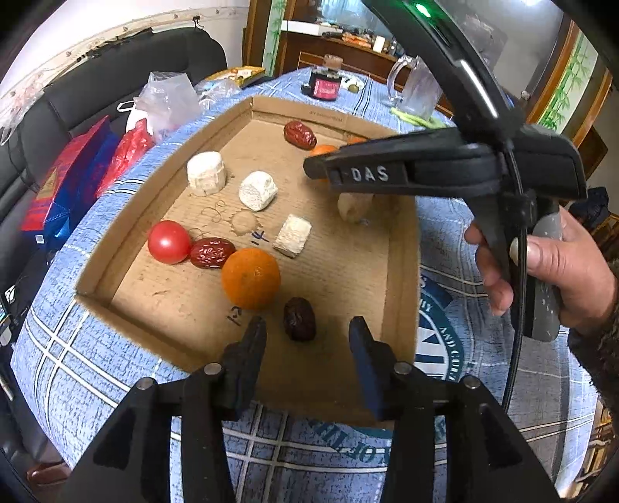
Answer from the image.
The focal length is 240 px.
If the two objects switched spots, which would shift left in the camera's view, the dark brown date at (300, 317) or the red tomato at (169, 241)?
=> the dark brown date
If the picture were reflected across its vertical centre line, is the dark brown date at (300, 317) then to the right or left of the red tomato at (169, 241)?
=> left
Taking image rows numbered from the bottom, is the row of the dark brown date at (300, 317) minus the row of the red tomato at (169, 241) negative or positive?
=> negative
Scanning the photo bottom row first and moving up, which gets encountered later, the dark brown date at (300, 317) or the red tomato at (169, 241)?
=> the red tomato
If this photo were flipped top-to-bottom, on which side would the glossy red date at (212, 252) appear, left or right?
=> left
